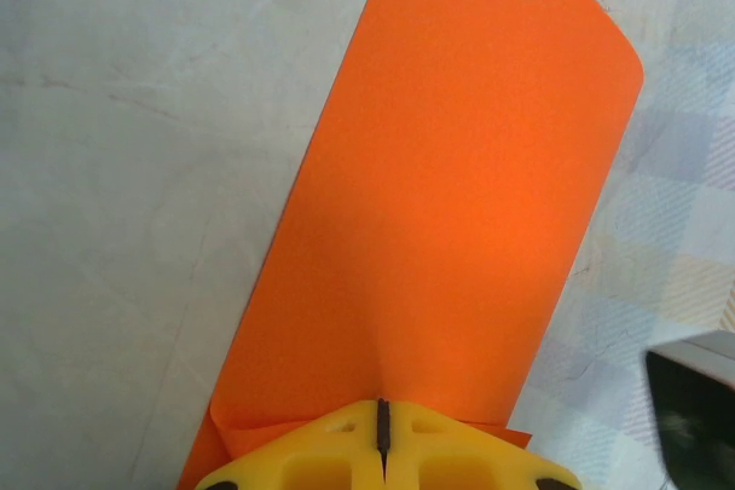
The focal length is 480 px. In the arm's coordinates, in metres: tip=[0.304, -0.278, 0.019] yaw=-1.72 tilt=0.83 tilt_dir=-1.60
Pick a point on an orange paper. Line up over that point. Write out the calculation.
Orange paper: at (459, 200)
Going straight down, the gripper lands at: (373, 422)
Gap right in the image: about 0.022 m
Gap up in the image: about 0.042 m
Image right, in the arm's axes = (cos(yaw), sin(yaw)) = (cos(-1.72), sin(-1.72)) = (-0.149, -0.989)
Image up, in the arm's axes = (-sin(yaw), cos(yaw)) = (0.989, -0.149)
Move = gap right * image right + gap up * image up = 0.022 * (-0.149, -0.989) + 0.042 * (0.989, -0.149) = (0.038, -0.028) m
Target = tip + move = (0.304, -0.278) + (0.038, -0.028) = (0.342, -0.306) m
Distance to move = sqrt(0.038^2 + (-0.028)^2) = 0.047 m
Lined up to begin with (within 0.02 m)? 0.047 >= 0.02, so no
